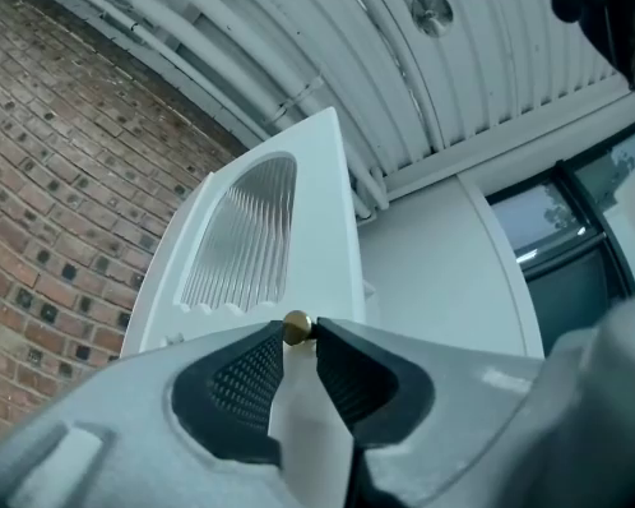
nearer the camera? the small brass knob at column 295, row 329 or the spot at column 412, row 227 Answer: the small brass knob at column 295, row 329
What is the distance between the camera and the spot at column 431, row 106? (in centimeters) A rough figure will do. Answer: 99 centimeters
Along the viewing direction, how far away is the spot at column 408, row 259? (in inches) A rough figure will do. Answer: 53 inches
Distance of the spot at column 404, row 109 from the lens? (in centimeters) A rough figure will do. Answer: 105 centimeters
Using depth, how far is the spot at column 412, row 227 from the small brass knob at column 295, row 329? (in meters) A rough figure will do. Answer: 1.53 meters
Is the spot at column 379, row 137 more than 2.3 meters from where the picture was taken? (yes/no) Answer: no
